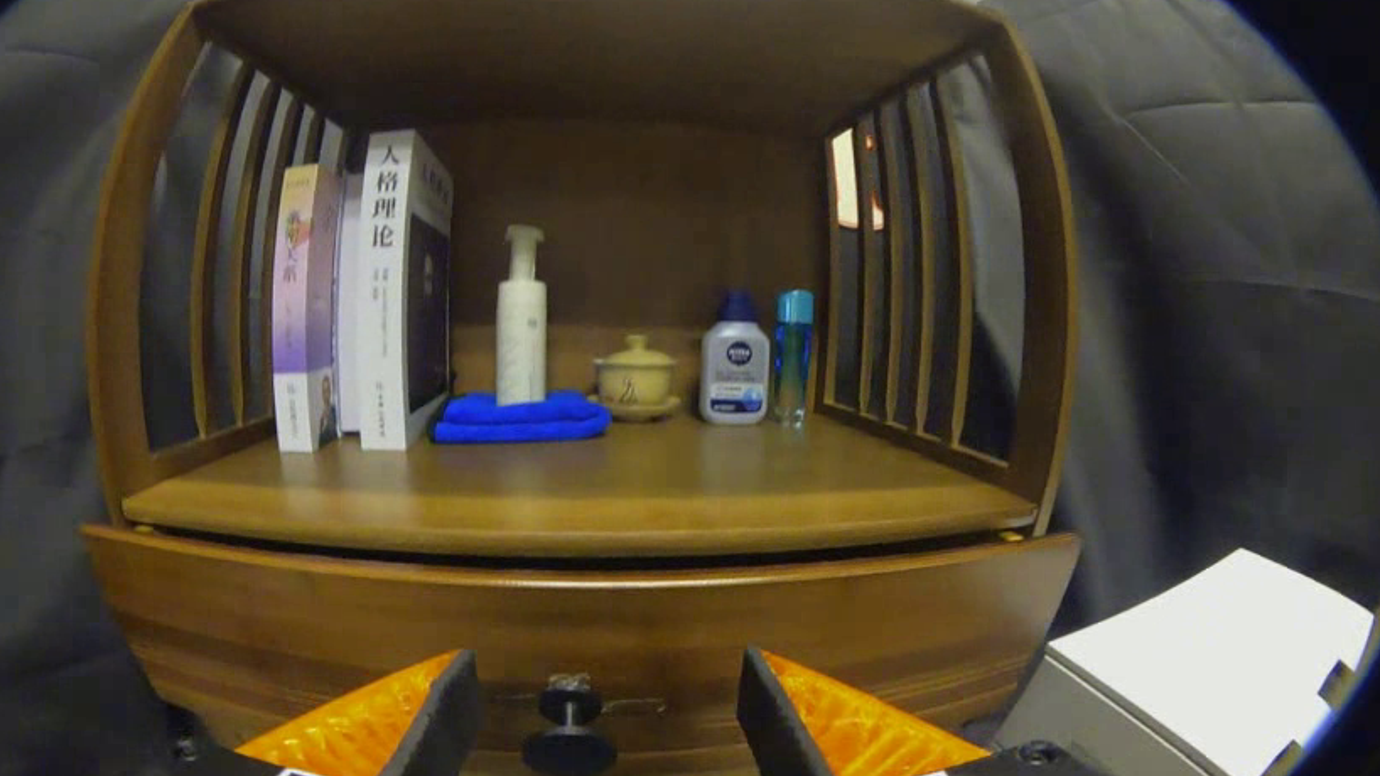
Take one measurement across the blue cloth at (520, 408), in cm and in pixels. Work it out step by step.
True span ≈ 12.1 cm
Endpoints: (444, 410), (601, 406)
Span in the image = √((601 - 444)² + (410 - 406)²) = 157 px
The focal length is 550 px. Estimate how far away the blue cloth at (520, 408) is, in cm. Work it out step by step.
Distance = focal length · true span / span in the image = 550 · 12.1 / 157 = 42.4 cm
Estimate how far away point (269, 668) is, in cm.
20.5
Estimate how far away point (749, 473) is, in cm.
34.2
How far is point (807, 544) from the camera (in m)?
0.25
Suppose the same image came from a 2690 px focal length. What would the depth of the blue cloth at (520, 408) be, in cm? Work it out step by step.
Distance = focal length · true span / span in the image = 2690 · 12.1 / 157 = 207.3 cm
